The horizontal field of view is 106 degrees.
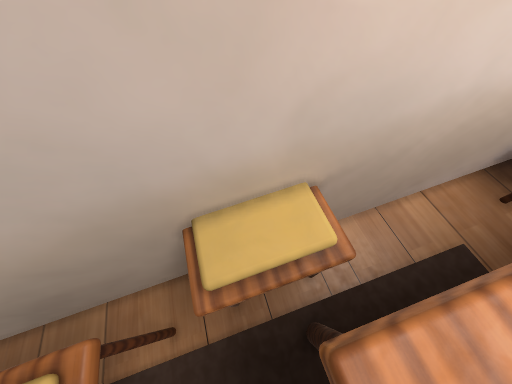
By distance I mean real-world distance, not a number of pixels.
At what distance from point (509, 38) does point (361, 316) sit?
0.90 metres

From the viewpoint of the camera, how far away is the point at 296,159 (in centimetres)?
44.0

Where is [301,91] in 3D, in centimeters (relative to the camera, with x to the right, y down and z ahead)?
(6.9, -15.2, 29.5)

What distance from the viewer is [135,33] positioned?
0.18 m

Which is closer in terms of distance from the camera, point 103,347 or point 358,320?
point 103,347

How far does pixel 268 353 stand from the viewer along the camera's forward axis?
29.87 inches

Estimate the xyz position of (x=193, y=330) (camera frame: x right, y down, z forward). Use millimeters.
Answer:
(-265, 587, 826)

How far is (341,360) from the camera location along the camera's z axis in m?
0.17

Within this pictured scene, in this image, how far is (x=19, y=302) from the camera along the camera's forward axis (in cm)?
59.7

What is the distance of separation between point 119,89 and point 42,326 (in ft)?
4.14

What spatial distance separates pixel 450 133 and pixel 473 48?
0.34 meters

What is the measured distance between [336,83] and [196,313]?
0.53 metres

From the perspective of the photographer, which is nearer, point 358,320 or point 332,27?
point 332,27

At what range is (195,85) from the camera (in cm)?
23.9

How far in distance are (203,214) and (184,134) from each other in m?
0.27

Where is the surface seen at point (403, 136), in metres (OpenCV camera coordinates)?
(0.386, -0.145, 0.510)

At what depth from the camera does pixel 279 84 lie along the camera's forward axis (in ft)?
0.90

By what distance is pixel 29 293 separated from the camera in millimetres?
568

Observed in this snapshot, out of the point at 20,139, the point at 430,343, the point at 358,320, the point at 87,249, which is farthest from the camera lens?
the point at 358,320

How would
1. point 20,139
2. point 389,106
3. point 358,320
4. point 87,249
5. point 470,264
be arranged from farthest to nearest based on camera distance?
point 470,264 → point 358,320 → point 87,249 → point 389,106 → point 20,139

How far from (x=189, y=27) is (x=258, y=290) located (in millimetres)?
478

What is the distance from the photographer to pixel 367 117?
1.303ft

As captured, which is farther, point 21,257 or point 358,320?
point 358,320
